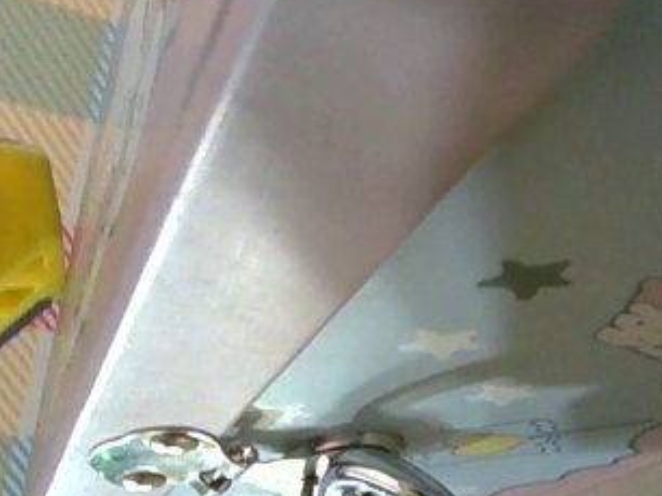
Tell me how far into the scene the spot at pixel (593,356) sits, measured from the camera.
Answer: From the viewpoint of this photo, the spot at pixel (593,356) is 8.0 centimeters away.
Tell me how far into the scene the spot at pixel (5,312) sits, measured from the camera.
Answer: From the viewpoint of this photo, the spot at pixel (5,312) is 18.6 centimeters away.
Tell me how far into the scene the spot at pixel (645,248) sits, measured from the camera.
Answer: From the viewpoint of this photo, the spot at pixel (645,248) is 6.2 centimeters away.
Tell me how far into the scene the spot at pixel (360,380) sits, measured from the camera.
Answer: From the viewpoint of this photo, the spot at pixel (360,380) is 8.5 centimeters away.
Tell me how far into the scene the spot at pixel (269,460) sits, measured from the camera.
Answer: From the viewpoint of this photo, the spot at pixel (269,460) is 11.0 centimeters away.
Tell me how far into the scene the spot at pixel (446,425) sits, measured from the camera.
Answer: From the viewpoint of this photo, the spot at pixel (446,425) is 9.9 centimeters away.
